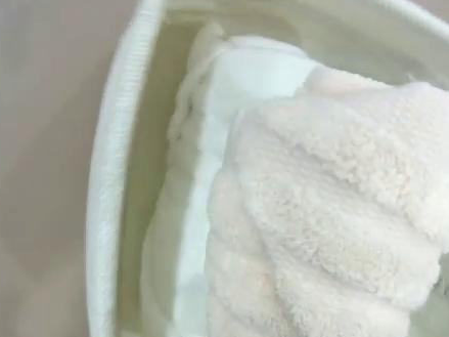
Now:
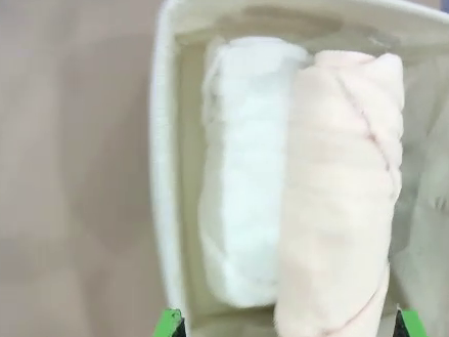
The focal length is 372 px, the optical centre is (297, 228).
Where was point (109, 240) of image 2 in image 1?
[30, 259]
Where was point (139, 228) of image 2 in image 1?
[67, 251]
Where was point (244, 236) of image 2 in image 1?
[202, 300]
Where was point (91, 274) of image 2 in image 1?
[6, 294]
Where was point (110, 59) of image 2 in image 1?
[63, 24]
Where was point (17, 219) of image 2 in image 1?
out of view
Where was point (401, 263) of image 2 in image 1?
hidden
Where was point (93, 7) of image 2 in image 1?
out of view
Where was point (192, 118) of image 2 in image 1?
[154, 123]
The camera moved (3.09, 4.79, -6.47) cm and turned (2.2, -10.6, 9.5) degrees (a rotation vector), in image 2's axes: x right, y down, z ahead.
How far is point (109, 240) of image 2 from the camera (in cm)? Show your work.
Match in image 1: (30, 259)
Lens distortion: too large to triangulate
Depth by eye ≈ 31.1 cm
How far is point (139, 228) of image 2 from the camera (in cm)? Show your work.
Match in image 1: (67, 251)
Lens distortion: too large to triangulate
Depth by eye ≈ 31.7 cm
